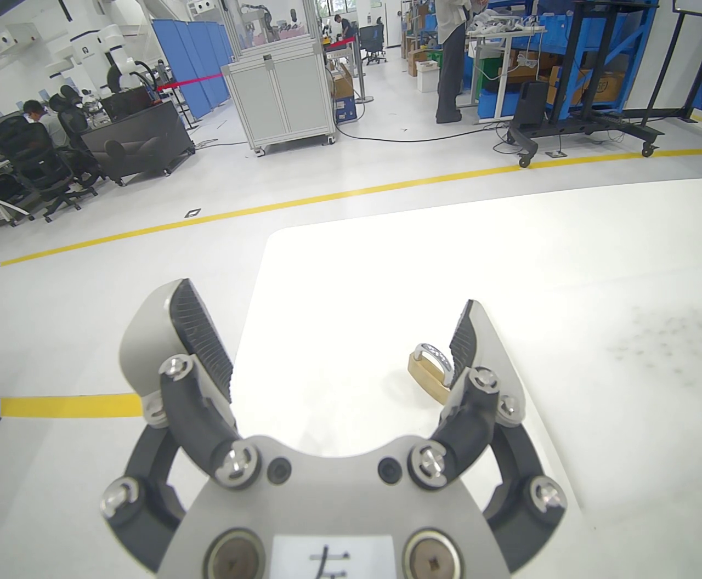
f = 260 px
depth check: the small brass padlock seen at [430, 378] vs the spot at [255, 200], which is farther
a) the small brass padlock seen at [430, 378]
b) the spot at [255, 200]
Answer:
b
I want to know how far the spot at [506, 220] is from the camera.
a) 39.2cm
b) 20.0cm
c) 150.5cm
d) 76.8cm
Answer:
a
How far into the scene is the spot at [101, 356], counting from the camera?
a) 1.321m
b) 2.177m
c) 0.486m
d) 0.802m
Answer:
a
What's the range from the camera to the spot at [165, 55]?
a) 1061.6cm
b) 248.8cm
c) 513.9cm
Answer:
c
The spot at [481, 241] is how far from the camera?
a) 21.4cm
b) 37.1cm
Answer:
b
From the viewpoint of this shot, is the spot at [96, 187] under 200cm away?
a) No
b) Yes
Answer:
a
